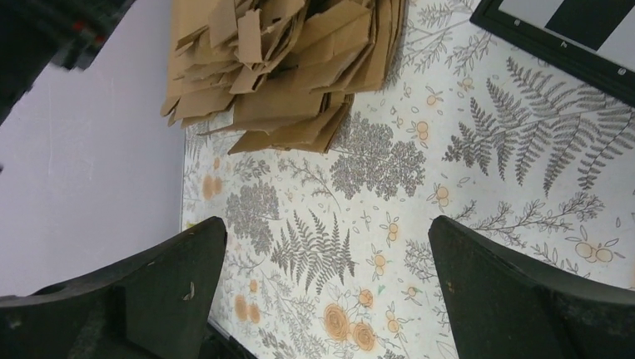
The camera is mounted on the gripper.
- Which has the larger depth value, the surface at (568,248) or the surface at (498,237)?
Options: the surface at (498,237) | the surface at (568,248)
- the surface at (498,237)
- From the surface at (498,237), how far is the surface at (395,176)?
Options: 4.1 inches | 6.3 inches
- 4.1 inches
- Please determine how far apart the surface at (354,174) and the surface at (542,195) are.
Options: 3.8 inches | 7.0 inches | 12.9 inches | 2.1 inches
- 7.0 inches
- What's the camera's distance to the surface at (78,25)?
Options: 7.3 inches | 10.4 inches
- 10.4 inches
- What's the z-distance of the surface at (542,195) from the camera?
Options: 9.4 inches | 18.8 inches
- 9.4 inches
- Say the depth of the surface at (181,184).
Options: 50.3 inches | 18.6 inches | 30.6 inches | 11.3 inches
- 30.6 inches
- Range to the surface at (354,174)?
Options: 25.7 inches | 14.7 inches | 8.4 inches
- 14.7 inches
